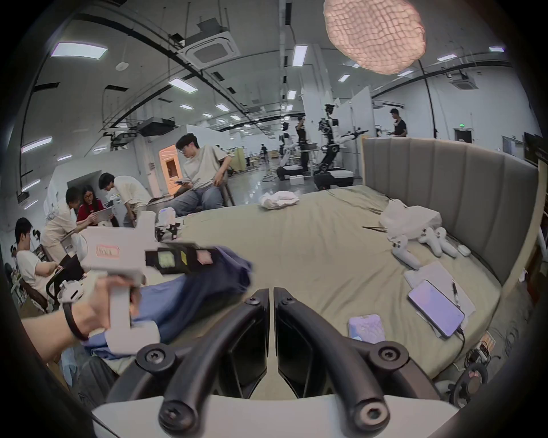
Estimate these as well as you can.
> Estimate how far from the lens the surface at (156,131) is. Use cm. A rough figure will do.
about 518 centimetres
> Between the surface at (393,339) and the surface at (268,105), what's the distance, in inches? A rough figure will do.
about 328 inches
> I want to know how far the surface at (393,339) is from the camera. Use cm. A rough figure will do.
about 20 centimetres
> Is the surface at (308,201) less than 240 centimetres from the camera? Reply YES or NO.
YES
